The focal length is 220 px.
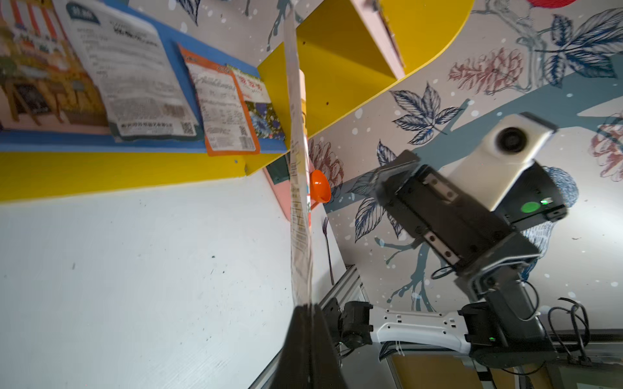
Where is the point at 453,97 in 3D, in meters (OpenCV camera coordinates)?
(0.439, -0.260, 0.659)

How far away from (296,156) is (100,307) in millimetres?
359

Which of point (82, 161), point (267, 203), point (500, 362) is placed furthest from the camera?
point (267, 203)

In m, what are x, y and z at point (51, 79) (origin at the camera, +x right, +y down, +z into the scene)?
(-0.238, -0.096, 0.203)

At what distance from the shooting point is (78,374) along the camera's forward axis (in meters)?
0.252

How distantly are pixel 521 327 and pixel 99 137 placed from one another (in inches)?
24.59

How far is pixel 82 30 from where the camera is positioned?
235 millimetres

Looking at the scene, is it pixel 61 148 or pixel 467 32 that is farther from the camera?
pixel 467 32

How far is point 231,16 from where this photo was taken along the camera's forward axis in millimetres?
580

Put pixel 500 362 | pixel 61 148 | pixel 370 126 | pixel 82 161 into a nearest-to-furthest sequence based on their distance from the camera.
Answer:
pixel 61 148
pixel 82 161
pixel 500 362
pixel 370 126

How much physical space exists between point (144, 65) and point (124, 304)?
0.302 meters

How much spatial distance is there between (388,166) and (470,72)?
0.650 m

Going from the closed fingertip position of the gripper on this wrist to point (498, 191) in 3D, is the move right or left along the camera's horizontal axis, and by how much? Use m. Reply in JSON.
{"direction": "right", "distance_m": 0.176}

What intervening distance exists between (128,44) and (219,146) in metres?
0.151

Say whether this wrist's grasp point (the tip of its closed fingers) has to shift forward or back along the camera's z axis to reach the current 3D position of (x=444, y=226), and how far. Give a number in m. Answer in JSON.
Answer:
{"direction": "forward", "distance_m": 0.134}

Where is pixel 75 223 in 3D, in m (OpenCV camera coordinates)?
(-0.309, 0.042, 0.291)

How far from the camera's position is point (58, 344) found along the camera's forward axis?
24.8 centimetres

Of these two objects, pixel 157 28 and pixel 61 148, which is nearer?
pixel 61 148

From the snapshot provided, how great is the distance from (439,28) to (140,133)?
0.428 meters

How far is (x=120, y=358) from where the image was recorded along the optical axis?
28.2 cm

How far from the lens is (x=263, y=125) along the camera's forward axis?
448mm

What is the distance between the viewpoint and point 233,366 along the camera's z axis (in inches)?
15.32

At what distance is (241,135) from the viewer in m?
0.389

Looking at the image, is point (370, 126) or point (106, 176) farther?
point (370, 126)

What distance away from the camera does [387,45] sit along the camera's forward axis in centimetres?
25.6

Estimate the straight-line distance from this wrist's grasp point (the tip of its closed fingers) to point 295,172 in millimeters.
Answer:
58

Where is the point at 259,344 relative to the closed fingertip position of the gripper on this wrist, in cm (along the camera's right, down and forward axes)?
(-9.7, 24.2, 34.7)
